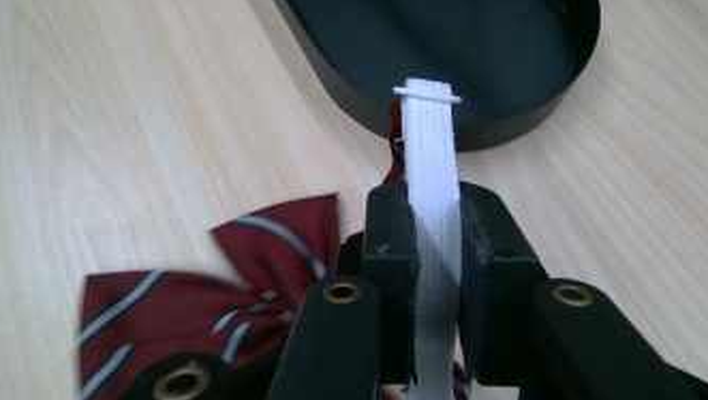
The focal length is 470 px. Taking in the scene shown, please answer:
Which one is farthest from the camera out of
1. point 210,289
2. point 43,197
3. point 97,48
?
point 97,48

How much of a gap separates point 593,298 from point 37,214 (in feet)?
0.781

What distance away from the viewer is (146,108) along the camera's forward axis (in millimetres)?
242

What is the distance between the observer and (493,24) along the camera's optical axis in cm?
25.9

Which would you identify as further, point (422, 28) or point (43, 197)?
point (422, 28)

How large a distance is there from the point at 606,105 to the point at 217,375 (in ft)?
0.826

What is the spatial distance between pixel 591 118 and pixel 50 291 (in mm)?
274

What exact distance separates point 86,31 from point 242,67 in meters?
0.090

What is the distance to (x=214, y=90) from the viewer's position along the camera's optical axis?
24.6 centimetres

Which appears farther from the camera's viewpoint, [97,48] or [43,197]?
[97,48]

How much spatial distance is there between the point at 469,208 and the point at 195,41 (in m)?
0.219

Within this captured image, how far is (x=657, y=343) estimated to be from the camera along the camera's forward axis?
20.0cm

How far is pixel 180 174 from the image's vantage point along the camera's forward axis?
0.229 metres

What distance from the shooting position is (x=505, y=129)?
21.4 cm

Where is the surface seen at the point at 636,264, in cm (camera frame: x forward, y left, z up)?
(21.3, -13.4, -3.0)

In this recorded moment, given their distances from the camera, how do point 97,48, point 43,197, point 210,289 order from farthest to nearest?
1. point 97,48
2. point 43,197
3. point 210,289

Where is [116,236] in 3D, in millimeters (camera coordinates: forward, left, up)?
(218, 107, -16)

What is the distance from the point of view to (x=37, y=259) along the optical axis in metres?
0.214

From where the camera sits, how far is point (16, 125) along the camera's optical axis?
23.9 cm

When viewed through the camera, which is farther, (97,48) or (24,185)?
(97,48)

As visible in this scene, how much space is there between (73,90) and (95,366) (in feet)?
0.459

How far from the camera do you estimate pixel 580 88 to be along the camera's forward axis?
0.248 meters

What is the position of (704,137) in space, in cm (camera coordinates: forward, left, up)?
(23.7, -19.0, 3.3)
